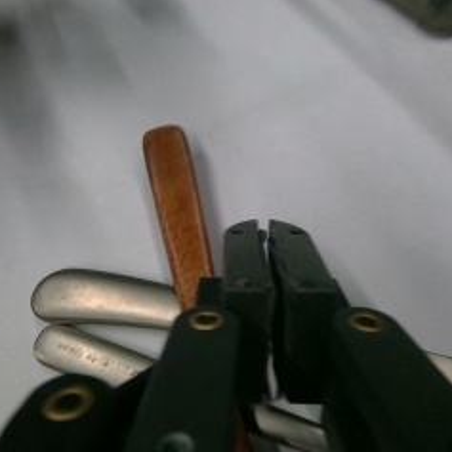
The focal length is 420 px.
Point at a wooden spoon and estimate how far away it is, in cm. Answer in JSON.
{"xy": [176, 205], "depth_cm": 12.9}
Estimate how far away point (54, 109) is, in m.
0.186
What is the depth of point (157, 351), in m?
0.122
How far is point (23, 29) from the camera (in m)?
0.222
